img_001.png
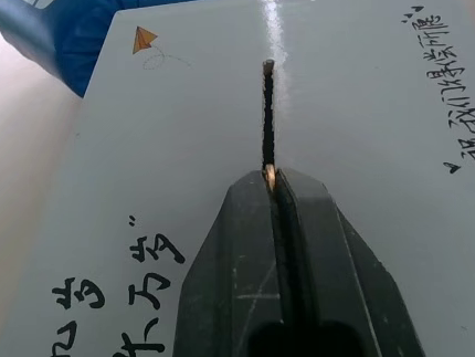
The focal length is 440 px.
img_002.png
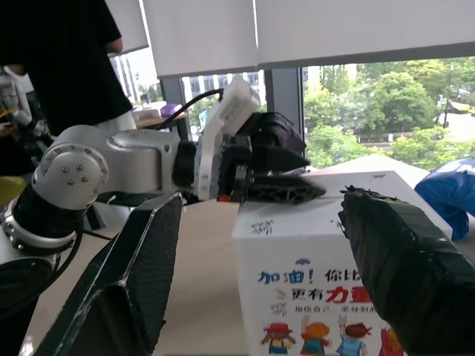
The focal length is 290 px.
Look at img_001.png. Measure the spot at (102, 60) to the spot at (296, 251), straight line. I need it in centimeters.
11.6 centimetres
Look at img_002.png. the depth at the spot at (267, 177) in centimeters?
25.0 centimetres
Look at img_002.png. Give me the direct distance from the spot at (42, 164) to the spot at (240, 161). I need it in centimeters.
16.5 centimetres
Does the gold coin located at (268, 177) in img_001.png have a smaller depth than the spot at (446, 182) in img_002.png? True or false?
true
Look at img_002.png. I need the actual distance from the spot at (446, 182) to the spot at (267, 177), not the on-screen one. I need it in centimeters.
28.9 centimetres
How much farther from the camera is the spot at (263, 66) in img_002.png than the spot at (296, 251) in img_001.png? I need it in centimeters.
87.9 centimetres
